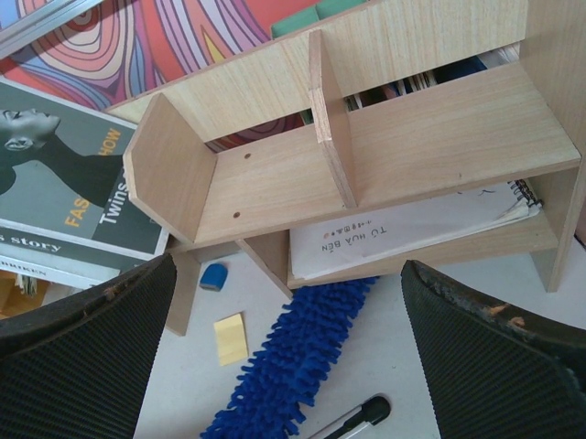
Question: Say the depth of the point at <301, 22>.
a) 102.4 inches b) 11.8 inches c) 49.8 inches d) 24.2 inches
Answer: d) 24.2 inches

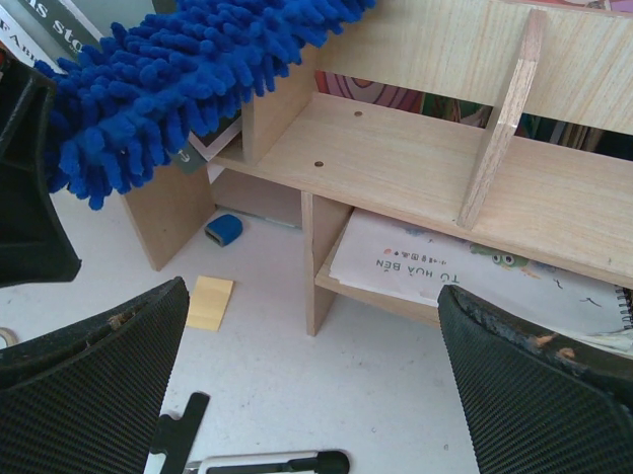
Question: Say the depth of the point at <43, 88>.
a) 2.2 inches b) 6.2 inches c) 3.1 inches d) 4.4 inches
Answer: b) 6.2 inches

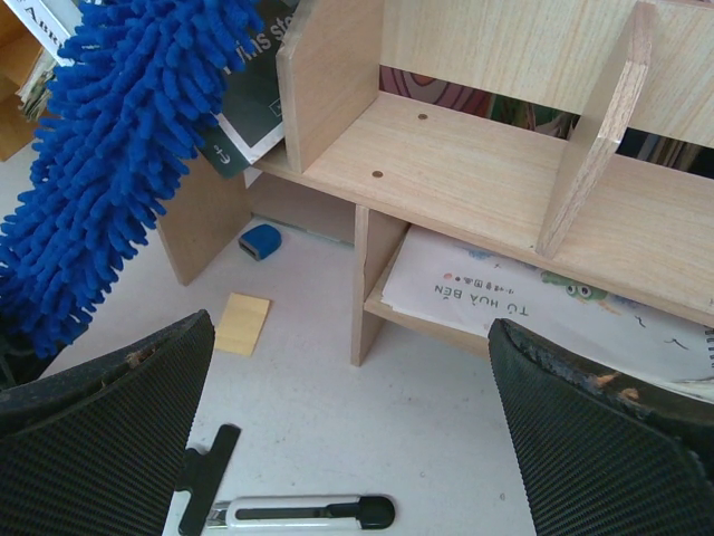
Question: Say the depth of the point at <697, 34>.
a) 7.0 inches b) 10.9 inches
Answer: b) 10.9 inches

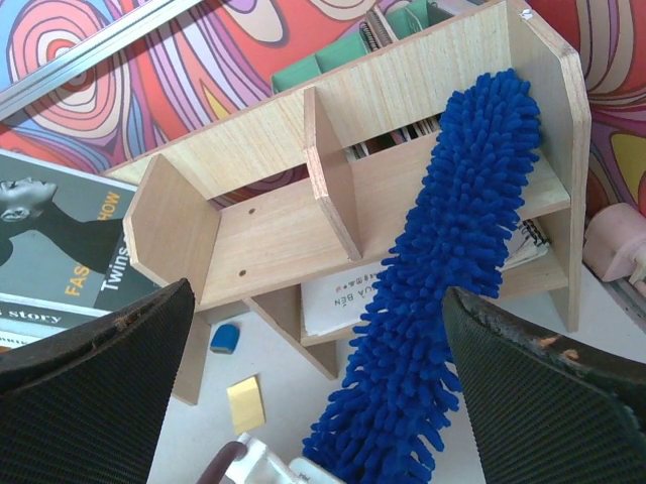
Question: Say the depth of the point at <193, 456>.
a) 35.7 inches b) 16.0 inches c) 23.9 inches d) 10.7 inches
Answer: c) 23.9 inches

